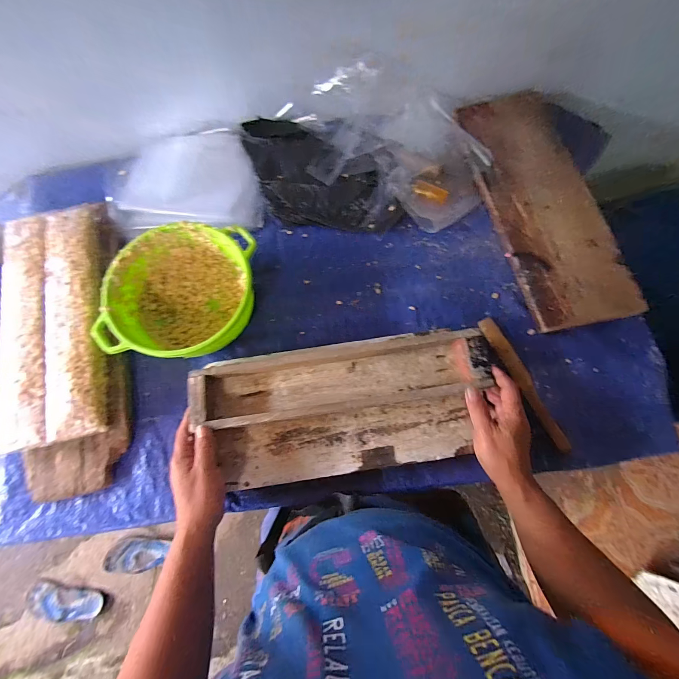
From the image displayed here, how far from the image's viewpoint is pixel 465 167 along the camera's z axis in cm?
59.6

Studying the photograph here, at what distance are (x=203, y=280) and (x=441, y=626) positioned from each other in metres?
0.543

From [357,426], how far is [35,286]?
537mm

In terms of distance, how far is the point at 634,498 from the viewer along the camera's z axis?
1.181 meters

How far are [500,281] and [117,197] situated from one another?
706 millimetres

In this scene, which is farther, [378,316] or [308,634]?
[378,316]

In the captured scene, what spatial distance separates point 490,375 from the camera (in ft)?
1.474

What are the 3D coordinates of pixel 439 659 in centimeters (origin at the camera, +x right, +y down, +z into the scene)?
(6.3, 20.1, 20.2)

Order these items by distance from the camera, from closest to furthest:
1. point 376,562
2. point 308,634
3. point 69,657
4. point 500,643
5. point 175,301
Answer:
point 500,643, point 308,634, point 376,562, point 175,301, point 69,657

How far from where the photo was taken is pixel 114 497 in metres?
0.469

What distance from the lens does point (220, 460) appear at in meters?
0.452

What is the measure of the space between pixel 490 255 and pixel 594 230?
180mm

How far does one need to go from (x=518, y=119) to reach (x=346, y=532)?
0.775 m

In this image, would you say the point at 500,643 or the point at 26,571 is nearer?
the point at 500,643

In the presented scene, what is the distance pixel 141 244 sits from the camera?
0.489 metres

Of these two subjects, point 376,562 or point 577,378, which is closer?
point 376,562

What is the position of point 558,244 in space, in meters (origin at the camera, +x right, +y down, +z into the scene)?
(0.378, -0.165, 0.554)

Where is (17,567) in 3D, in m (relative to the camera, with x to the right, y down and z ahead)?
(-1.204, 0.851, 1.198)

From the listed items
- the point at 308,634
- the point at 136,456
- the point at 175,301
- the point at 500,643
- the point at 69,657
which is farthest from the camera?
the point at 69,657

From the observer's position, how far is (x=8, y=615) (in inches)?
46.46

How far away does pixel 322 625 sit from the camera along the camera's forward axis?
249mm

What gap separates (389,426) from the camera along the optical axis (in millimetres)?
468

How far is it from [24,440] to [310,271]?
1.605ft
